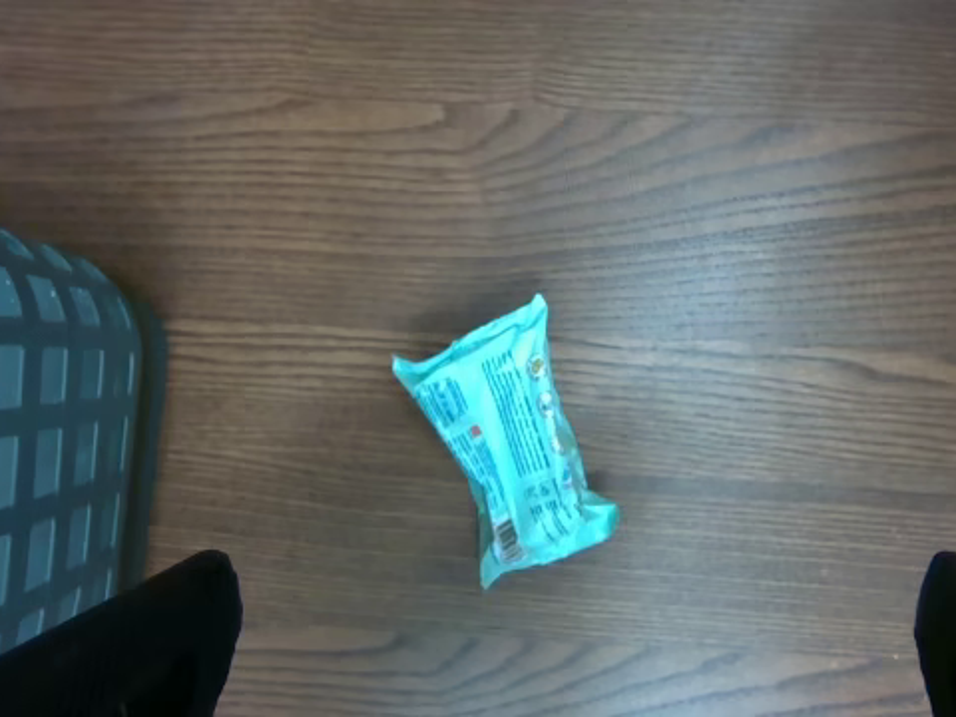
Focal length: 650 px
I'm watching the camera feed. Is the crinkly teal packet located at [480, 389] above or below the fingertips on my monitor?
above

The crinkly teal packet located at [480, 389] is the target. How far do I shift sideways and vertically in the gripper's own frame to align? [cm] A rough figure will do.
left 4; down 8

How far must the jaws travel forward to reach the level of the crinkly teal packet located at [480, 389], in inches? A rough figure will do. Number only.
8

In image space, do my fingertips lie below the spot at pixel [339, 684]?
no

